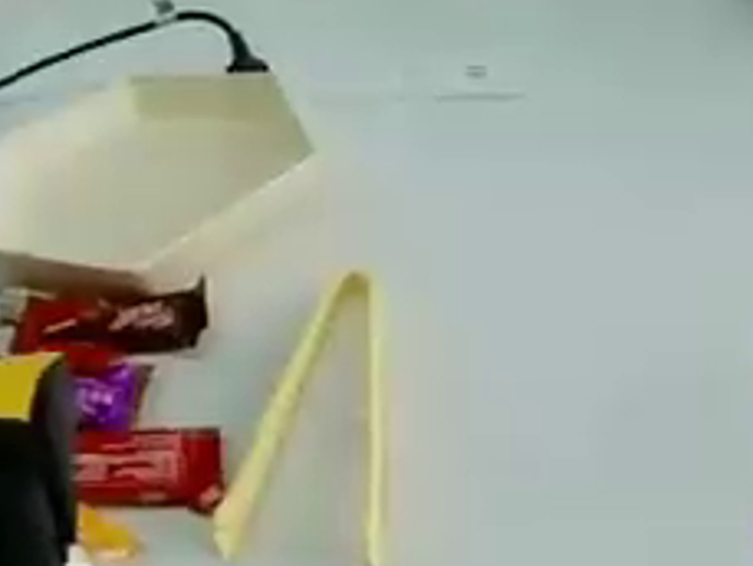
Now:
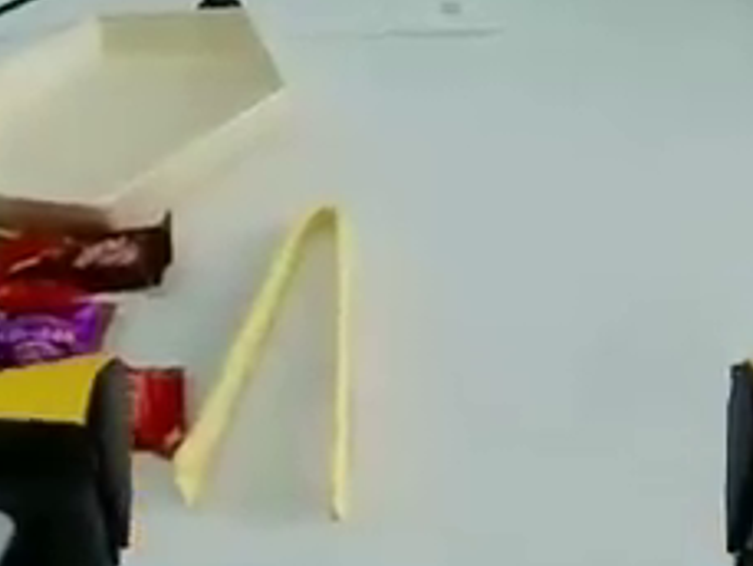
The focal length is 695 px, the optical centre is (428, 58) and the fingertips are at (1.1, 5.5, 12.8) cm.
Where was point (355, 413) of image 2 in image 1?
[389, 473]
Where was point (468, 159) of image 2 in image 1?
[495, 224]
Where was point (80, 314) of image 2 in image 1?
[117, 375]
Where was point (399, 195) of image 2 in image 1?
[428, 258]
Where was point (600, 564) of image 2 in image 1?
out of view
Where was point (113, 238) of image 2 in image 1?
[149, 302]
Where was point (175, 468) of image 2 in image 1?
[213, 526]
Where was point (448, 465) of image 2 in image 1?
[479, 521]
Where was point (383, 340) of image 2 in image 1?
[414, 403]
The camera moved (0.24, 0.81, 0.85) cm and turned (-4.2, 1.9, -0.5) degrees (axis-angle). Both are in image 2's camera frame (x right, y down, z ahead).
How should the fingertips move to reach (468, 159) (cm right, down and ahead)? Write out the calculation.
Match in image 1: (495, 224)
Lens distortion: too large to triangulate
Depth: about 32.7 cm
Right of the camera = (x - centre x) * depth / focal length = (468 - 428) * 32.7 / 695 = 1.9 cm
Down from the camera = (y - centre y) * depth / focal length = (159 - 58) * 32.7 / 695 = 4.8 cm
From the fingertips = (right, down, depth) - fingertips = (1.9, 4.8, 32.7) - (1.1, 5.5, 12.8) = (0.8, -0.7, 19.9) cm
Between the fingers? no
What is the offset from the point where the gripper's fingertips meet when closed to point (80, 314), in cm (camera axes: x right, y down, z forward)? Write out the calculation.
Match in image 1: (117, 375)
Lens distortion: too large to triangulate
Depth: about 22.9 cm
Right of the camera: about -13.3 cm
Down from the camera: about 9.8 cm
From the fingertips = (right, down, depth) - fingertips = (-13.3, 9.8, 22.9) - (1.1, 5.5, 12.8) = (-14.4, 4.3, 10.1) cm
Between the fingers? no
